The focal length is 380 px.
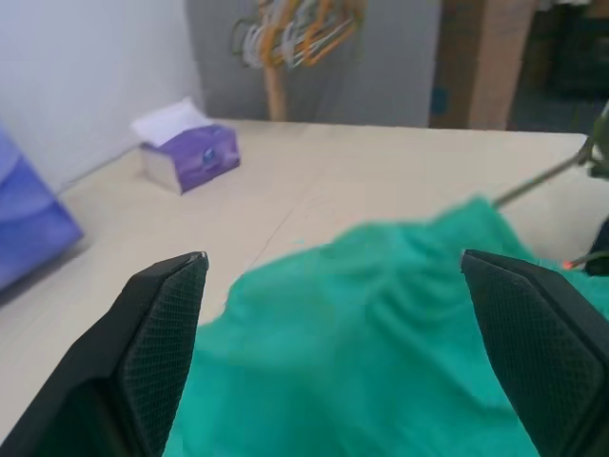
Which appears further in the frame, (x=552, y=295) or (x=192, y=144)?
(x=192, y=144)

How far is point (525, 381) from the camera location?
2.95 inches

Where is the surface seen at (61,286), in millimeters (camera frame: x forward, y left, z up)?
(393, 258, -59)

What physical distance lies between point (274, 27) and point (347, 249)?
419mm

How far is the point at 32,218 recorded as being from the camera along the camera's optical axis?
390 mm

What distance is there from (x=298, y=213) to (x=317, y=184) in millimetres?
80

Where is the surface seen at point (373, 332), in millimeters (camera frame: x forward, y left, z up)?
(266, -48, -73)

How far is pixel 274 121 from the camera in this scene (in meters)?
0.77

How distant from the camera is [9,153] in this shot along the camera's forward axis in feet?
1.27

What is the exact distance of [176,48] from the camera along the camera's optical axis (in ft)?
2.59

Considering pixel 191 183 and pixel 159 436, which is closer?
pixel 159 436

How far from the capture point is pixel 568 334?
6.4 cm

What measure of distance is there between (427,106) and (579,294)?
2.735 ft

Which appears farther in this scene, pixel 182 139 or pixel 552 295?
pixel 182 139

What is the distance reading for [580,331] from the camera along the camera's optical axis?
0.06 meters

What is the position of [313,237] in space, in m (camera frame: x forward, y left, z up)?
(0.424, -0.009, -0.008)

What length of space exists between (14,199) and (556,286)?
0.47 m

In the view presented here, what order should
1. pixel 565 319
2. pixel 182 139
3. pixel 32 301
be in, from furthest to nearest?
pixel 182 139
pixel 32 301
pixel 565 319

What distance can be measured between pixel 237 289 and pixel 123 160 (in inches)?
17.76

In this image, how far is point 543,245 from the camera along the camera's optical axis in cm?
36.2

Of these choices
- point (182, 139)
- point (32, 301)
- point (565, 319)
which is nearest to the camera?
point (565, 319)

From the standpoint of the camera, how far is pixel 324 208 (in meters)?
0.47
